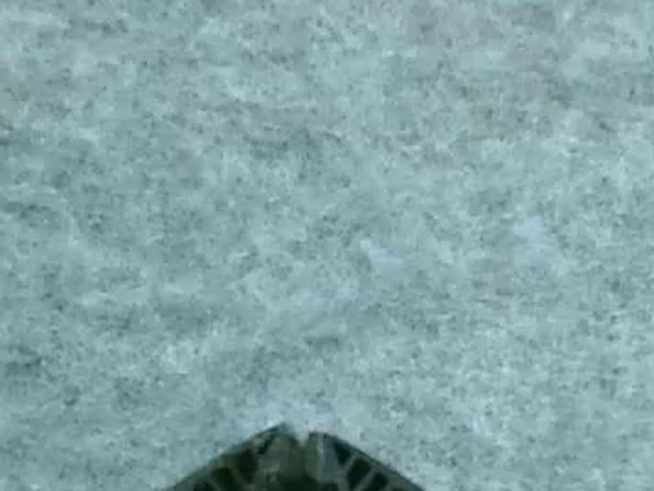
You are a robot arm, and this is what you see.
How far does the camera sit from the spot at pixel (640, 319)? Round it. Tell me briefly.
It's 16 cm away.
Can you tell how far the spot at pixel (316, 254) is from the camera? Round it. Tell me briefly.
Roughly 16 cm from the viewpoint.
What is the Euclidean distance between the spot at pixel (193, 274) and the spot at pixel (149, 181)? Round it. Tell me briefly.
Straight line: 2 cm.
What's the distance from my viewpoint to the spot at pixel (191, 267)? Round it. Tell me briefly.
Roughly 16 cm from the viewpoint.
What is the depth value of the spot at pixel (555, 103)? Round it. Tell me briefly.
The spot at pixel (555, 103) sits about 17 cm away.
